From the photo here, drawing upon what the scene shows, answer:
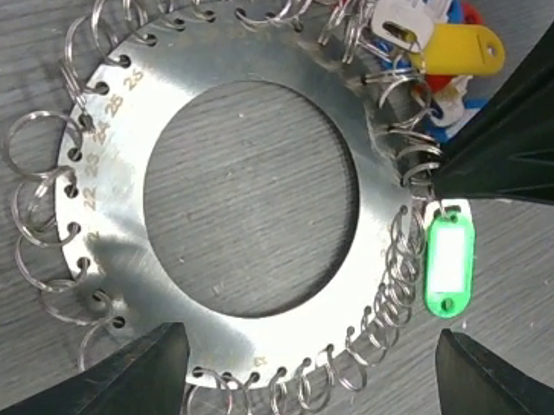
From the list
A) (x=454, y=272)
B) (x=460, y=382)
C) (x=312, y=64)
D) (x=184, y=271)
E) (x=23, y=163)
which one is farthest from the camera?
(x=454, y=272)

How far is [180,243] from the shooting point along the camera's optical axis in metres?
0.211

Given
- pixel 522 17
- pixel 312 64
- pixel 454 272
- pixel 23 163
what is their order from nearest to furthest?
pixel 23 163, pixel 312 64, pixel 454 272, pixel 522 17

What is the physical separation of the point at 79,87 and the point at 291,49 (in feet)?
0.257

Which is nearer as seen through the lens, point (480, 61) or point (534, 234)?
point (480, 61)

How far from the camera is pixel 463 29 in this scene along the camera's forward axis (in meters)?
0.251

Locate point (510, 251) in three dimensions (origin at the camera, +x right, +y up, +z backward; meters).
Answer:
(0.117, -0.022, -0.290)

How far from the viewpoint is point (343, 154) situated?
24.2 centimetres

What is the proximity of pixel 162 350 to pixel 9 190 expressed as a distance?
0.296 feet

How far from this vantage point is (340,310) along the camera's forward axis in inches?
9.47

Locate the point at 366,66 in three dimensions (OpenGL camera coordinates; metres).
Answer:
(0.036, 0.056, -0.245)

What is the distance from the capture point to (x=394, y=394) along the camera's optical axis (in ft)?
0.849

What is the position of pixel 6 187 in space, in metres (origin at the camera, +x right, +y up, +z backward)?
(-0.081, 0.005, -0.186)

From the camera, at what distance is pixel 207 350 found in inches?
8.52

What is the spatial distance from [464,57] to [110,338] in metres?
0.177

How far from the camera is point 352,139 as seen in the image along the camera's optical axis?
243mm

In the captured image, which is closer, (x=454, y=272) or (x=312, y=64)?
(x=312, y=64)

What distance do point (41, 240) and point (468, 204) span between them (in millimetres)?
177

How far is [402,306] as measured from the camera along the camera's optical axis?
0.258 m

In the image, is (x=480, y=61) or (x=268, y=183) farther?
(x=480, y=61)

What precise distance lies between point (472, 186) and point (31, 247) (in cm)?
16.2

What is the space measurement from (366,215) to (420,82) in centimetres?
6.0

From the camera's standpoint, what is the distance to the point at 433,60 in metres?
0.241
